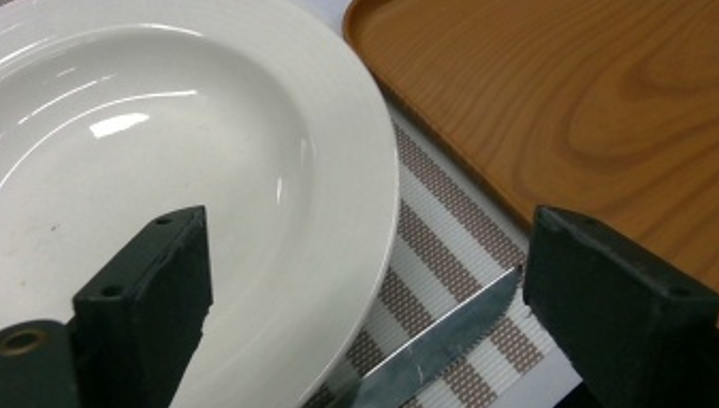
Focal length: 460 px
Which of the point at x=513, y=351 and the point at x=613, y=97 is at the front, depth-wise? point at x=513, y=351
Tell me whether the point at x=254, y=312 is closer to the camera than the point at x=660, y=73. Yes or no? Yes.
Need depth of the point at x=71, y=75 from the camera. In cm, please. Just the number. 19.5
Check: the point at x=148, y=60 nearer than 50cm to camera? Yes or no? Yes.
